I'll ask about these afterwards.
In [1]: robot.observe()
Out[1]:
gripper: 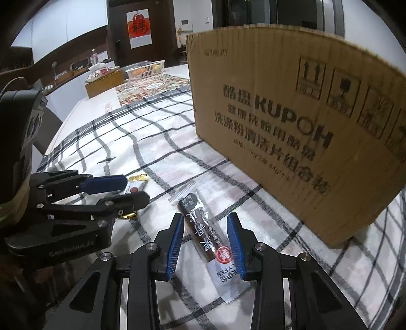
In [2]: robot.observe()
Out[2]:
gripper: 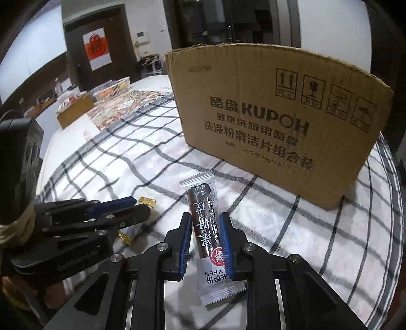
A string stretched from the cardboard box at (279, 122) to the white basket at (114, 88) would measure 97 cm.
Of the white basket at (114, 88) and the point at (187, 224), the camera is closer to the point at (187, 224).
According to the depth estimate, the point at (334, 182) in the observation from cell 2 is 11 cm from the camera.
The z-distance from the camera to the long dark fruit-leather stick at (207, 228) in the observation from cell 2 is 11 cm.
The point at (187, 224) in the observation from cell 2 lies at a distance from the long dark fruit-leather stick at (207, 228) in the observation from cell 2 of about 2 cm.
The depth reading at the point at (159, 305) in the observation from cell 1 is 9 cm.
